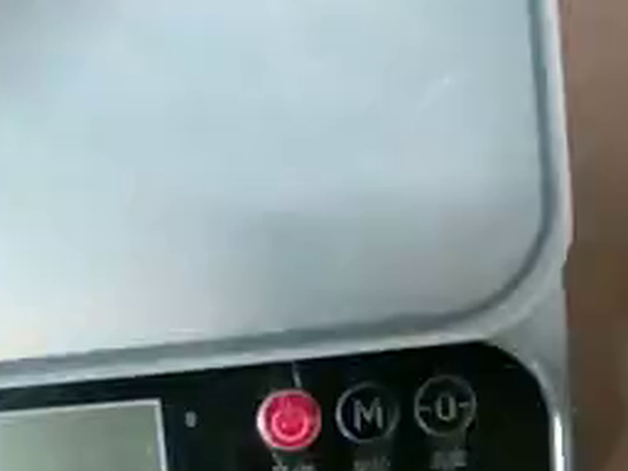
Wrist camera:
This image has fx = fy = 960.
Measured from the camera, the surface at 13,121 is 0.15 m away.
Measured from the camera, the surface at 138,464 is 0.18 m away.
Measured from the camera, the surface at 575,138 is 0.20 m away.
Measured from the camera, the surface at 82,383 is 0.18 m away.
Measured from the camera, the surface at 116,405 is 0.18 m away.
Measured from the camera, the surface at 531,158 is 0.16 m away.
